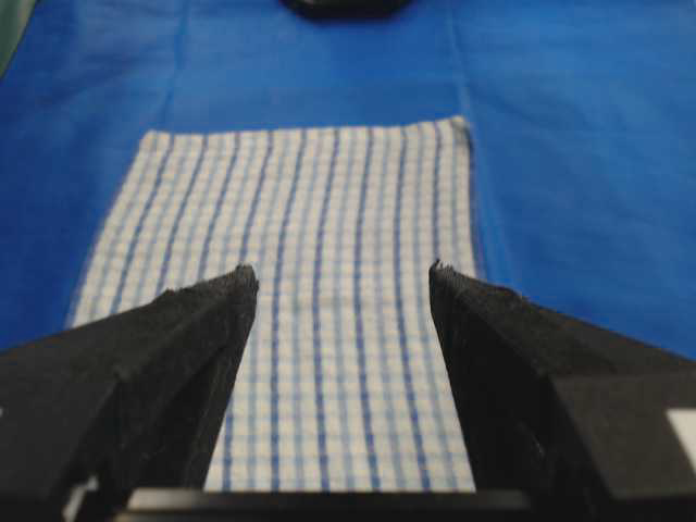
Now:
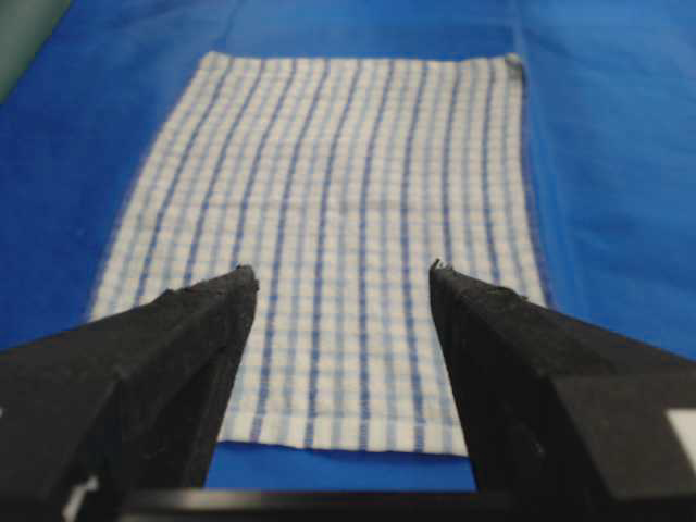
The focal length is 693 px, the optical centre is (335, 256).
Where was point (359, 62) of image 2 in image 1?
[304, 133]
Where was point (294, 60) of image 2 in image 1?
[237, 134]
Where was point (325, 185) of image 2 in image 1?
[276, 282]
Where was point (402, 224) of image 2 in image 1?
[357, 322]
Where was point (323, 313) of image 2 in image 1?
[281, 434]
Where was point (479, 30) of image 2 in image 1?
[423, 89]
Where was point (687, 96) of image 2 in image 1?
[633, 153]
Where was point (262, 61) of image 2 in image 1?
[204, 138]
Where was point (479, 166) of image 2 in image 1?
[430, 250]
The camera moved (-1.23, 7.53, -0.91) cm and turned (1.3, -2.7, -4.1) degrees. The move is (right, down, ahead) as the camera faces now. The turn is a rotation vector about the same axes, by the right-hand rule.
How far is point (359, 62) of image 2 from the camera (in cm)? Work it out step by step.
Same point in image 1: (304, 133)
Lens distortion: small
Corrected for the turn = (304, 133) rotated by (-1.3, 2.7, 4.1) degrees = (345, 149)
Parallax in y = 149 - 62 = 87 px
Pixels from centre = 149 - 256 = -107 px
Depth = (focal length · move down - pixels from centre · move ahead) / parallax = (693 · 7.53 - (-107) · (-0.91)) / 87 = (5218.29 - 97.37) / 87 = 5120.92 / 87 = 58.9 cm
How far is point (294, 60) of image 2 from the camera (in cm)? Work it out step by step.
Same point in image 1: (237, 134)
Lens distortion: small
Corrected for the turn = (237, 134) rotated by (-1.3, 2.7, 4.1) degrees = (279, 145)
Parallax in y = 145 - 60 = 85 px
Pixels from centre = 145 - 256 = -111 px
Depth = (focal length · move down - pixels from centre · move ahead) / parallax = (693 · 7.53 - (-111) · (-0.91)) / 85 = (5218.29 - 101.01) / 85 = 5117.28 / 85 = 60.2 cm
